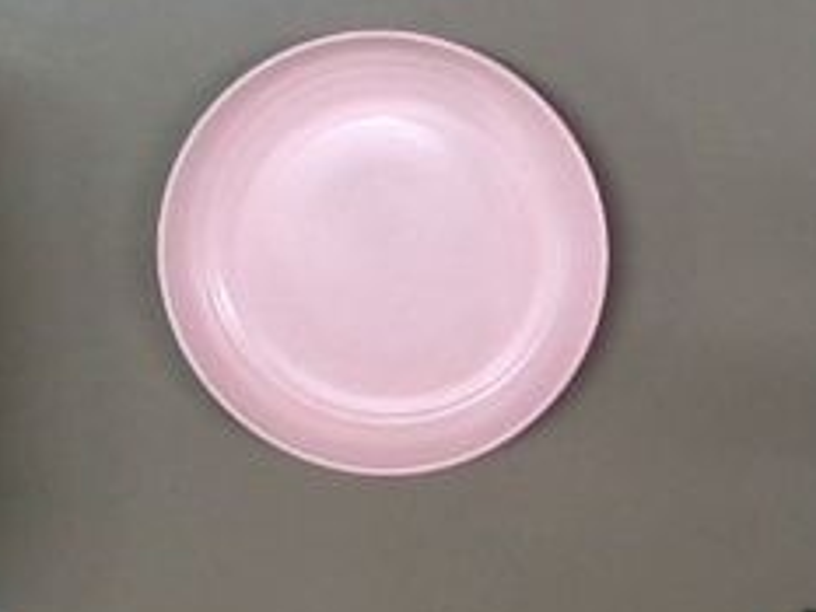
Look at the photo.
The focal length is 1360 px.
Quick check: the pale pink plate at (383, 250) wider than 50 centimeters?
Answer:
No.
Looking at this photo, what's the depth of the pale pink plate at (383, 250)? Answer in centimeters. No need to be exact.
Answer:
The camera is 62 centimeters from the pale pink plate at (383, 250).
